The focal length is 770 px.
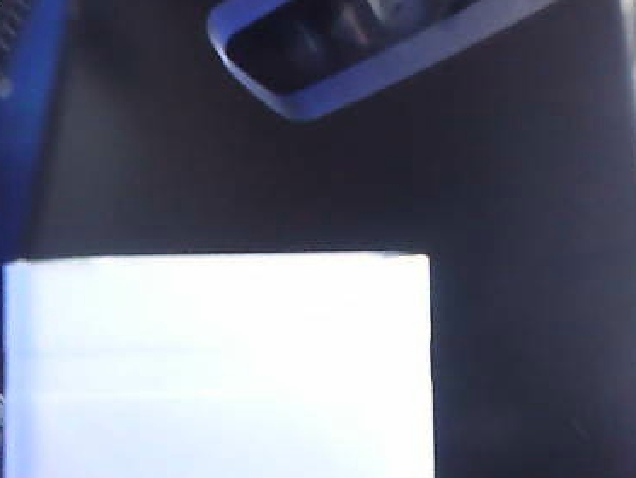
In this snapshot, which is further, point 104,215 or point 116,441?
point 104,215

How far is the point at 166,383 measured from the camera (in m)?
0.078

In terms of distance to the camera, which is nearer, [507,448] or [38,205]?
[507,448]

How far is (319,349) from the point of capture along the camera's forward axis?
7.8cm

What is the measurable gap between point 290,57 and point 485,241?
10.37 inches

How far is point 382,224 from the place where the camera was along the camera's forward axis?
0.418 m

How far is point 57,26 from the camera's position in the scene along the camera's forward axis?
684mm

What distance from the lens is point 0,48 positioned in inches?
25.19

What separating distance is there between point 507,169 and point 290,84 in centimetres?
27.3

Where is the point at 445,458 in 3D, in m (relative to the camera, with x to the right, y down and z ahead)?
(0.060, 0.102, 0.368)

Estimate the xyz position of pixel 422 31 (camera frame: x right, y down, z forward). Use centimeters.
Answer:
(2.0, -4.0, 14.8)

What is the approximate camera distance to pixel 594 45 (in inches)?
16.70

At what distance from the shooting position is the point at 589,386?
363mm

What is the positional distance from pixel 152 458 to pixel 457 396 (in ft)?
1.031

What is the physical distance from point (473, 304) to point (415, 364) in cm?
31.8

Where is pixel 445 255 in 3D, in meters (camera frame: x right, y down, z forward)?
(0.066, 0.008, 0.402)

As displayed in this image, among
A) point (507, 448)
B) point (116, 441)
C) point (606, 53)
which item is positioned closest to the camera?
point (116, 441)

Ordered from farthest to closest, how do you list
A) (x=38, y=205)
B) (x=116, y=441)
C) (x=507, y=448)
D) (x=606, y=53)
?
(x=38, y=205) → (x=606, y=53) → (x=507, y=448) → (x=116, y=441)

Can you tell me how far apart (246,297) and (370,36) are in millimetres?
88

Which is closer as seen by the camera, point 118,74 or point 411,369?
point 411,369

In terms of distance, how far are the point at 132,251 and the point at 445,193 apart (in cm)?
18.2

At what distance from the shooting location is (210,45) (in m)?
0.491

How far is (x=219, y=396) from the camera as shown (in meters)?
0.078
